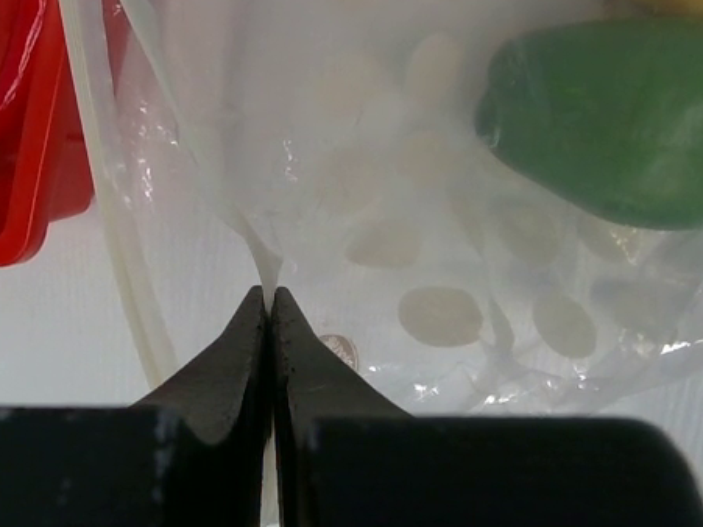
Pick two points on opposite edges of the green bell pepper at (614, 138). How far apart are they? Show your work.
Real size ≈ 8.3 cm
Edges: (602, 217), (634, 17)
Size in the image = √((634 − 602)² + (217 − 17)²) = 203 px
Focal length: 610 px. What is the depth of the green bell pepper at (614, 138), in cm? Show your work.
Distance from the camera = focal length × real size ÷ size in the image = 610 × 8.3 ÷ 203 = 24.9 cm
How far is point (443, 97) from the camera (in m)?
0.28
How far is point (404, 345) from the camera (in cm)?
30.4
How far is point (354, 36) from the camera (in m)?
0.28
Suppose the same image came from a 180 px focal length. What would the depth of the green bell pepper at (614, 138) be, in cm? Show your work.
Distance from the camera = focal length × real size ÷ size in the image = 180 × 8.3 ÷ 203 = 7.4 cm
